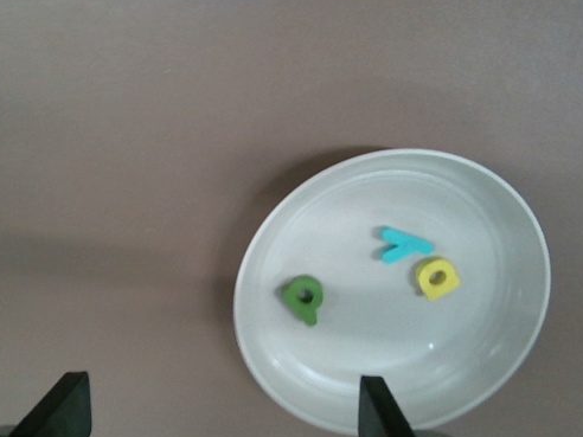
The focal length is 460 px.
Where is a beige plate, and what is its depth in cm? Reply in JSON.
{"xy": [386, 352], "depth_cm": 31.9}
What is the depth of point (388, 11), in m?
0.259
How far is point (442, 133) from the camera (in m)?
0.280
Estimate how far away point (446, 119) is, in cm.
27.7
